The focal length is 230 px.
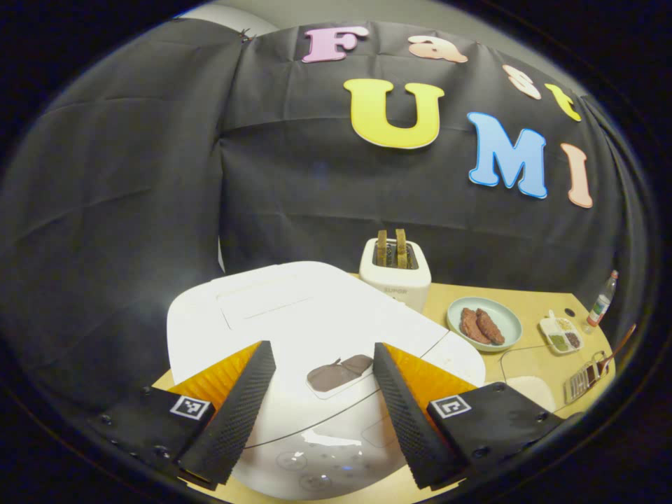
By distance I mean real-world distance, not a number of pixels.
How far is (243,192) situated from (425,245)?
73.6 centimetres

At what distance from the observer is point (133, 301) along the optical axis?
0.520 meters

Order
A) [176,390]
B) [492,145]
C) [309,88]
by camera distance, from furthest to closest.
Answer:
1. [309,88]
2. [492,145]
3. [176,390]

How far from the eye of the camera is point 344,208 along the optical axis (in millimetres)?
751

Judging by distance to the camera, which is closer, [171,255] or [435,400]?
[435,400]

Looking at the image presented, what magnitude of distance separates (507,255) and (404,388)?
2.627 ft

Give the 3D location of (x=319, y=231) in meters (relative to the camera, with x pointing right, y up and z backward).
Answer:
(-0.059, 0.085, -0.803)

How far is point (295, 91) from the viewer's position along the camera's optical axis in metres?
0.637

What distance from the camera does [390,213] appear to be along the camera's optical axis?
718mm

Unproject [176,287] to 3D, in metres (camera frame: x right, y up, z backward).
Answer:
(-0.630, -0.160, -0.709)

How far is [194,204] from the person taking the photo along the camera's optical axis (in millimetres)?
738

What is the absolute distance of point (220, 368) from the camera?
0.095 metres

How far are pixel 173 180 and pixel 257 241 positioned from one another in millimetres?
454

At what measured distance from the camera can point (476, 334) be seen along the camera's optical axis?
0.394 meters

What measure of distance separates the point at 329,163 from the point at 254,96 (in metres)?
0.506

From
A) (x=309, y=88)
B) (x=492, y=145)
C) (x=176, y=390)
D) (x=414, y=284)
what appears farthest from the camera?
(x=309, y=88)

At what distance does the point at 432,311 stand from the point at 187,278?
899 millimetres

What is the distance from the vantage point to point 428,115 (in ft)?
1.838

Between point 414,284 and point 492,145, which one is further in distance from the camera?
point 492,145

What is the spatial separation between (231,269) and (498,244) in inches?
44.71

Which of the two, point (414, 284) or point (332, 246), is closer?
point (414, 284)

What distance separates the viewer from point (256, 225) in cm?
86.4

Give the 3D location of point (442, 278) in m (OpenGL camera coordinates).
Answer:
(0.387, -0.109, -0.737)
